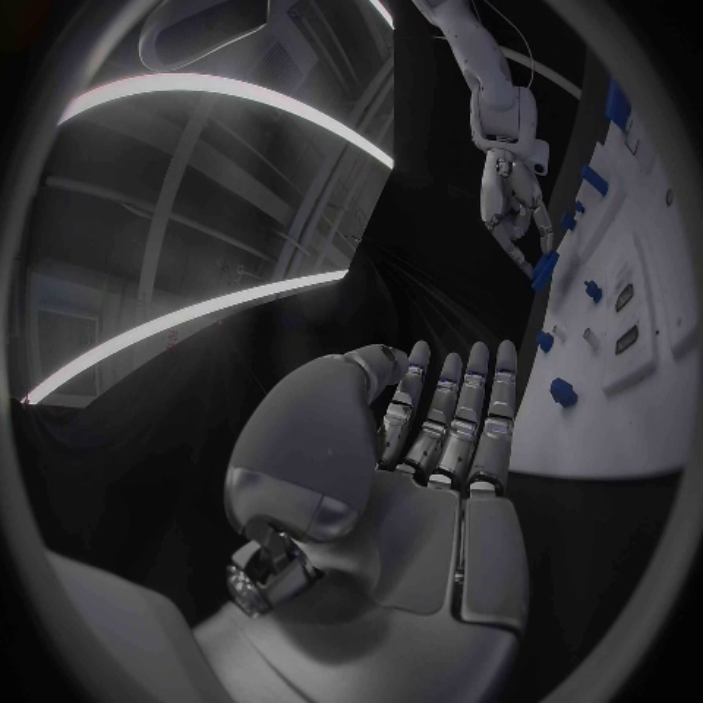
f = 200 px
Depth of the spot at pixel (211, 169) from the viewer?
118.1 cm
